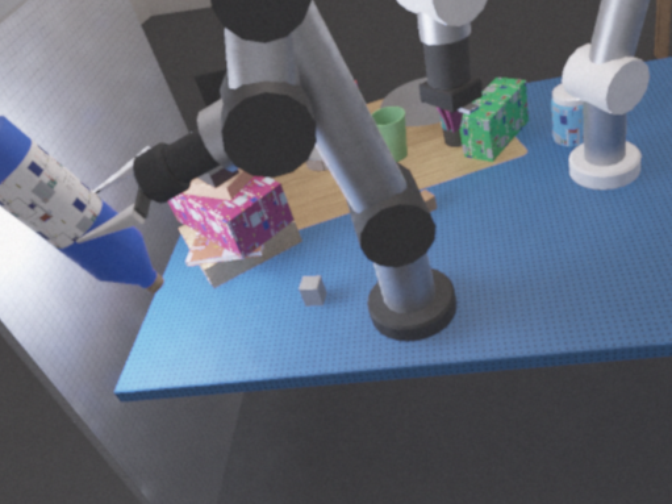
Input: What is the depth value of the box @ (237, 216)?
Output: Somewhere near 1127 mm.
Input: Measure the straight-line distance from the cup @ (393, 130) to the box @ (237, 216).
Output: 402 mm or so.
Input: Depth reading at the block @ (313, 291)?
Output: It's roughly 1099 mm from the lens.
